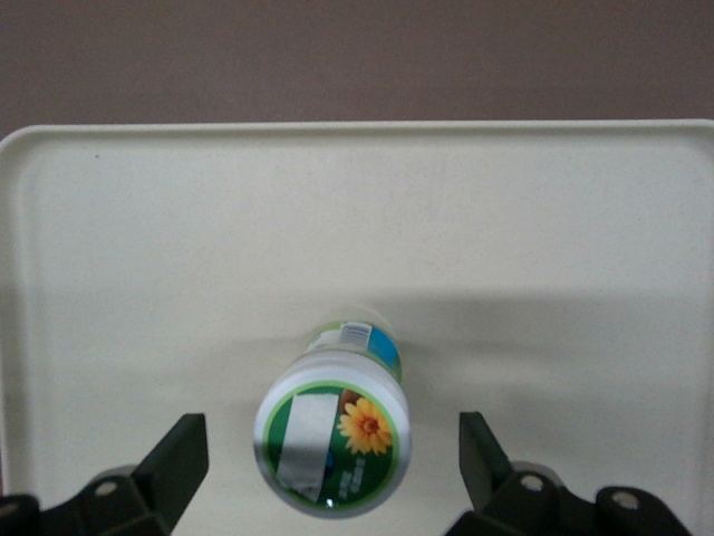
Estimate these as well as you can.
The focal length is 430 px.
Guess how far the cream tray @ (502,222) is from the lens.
about 8.5in
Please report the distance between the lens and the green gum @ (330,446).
about 5.7in
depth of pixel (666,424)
about 8.6in
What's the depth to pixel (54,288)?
about 9.1in
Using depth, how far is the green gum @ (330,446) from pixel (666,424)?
about 7.2in
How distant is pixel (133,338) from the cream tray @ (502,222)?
about 8.1in
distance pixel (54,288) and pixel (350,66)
about 7.8in
